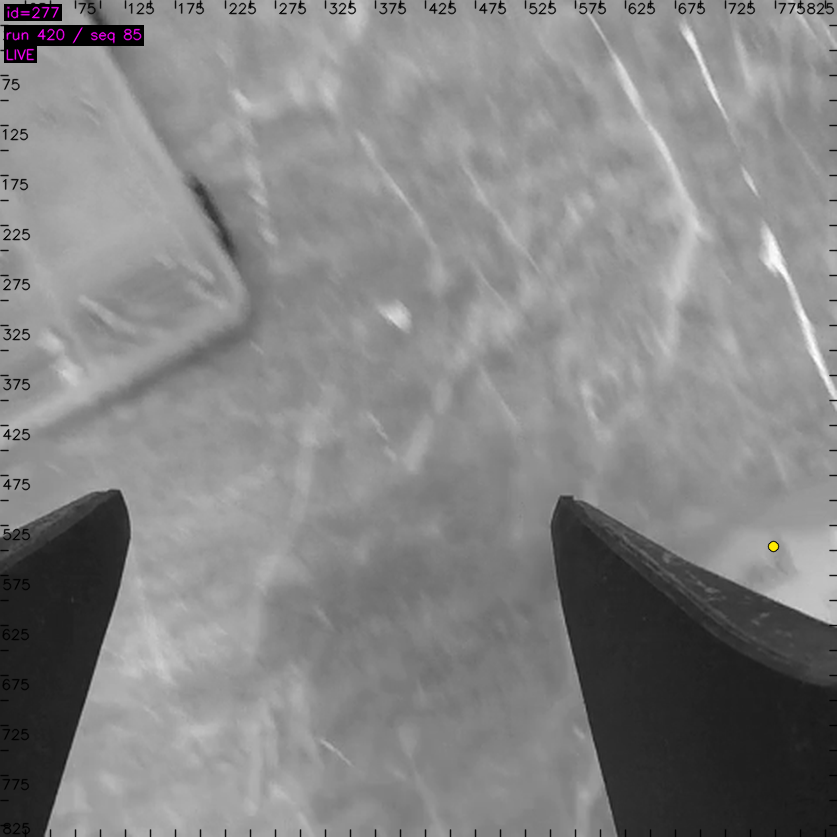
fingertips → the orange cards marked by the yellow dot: 0.248 meters
